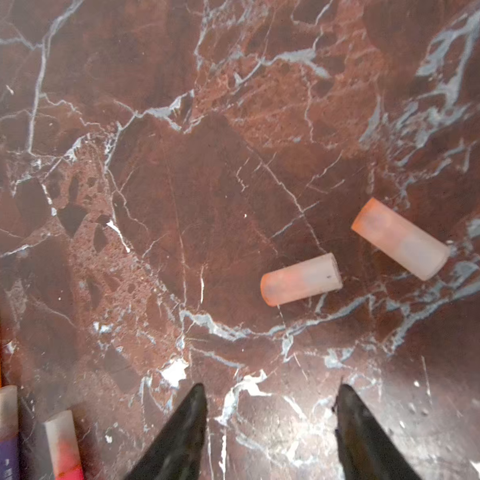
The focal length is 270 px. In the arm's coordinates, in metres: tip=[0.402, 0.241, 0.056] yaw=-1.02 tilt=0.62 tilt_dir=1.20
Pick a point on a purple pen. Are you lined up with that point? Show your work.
Purple pen: pixel (4, 415)
Spot straight below the gripper: (300, 350)
Gap right in the picture ≈ -0.244 m
Gap up in the picture ≈ -0.077 m
Picture right, in the arm's axes = (cos(yaw), sin(yaw)) = (cos(-1.02), sin(-1.02)) = (0.523, -0.852)
Picture up, in the arm's axes = (-sin(yaw), cos(yaw)) = (0.852, 0.523)
Move = gap right * picture right + gap up * picture up = -0.244 * (0.523, -0.852) + (-0.077) * (0.852, 0.523) = (-0.193, 0.168) m
Goal = tip + move = (0.402, 0.241) + (-0.193, 0.168) = (0.209, 0.409) m
Length of the move = sqrt((-0.193)^2 + 0.168^2) = 0.256 m
Lined up (within 0.02 m)? 0.256 >= 0.02, so no
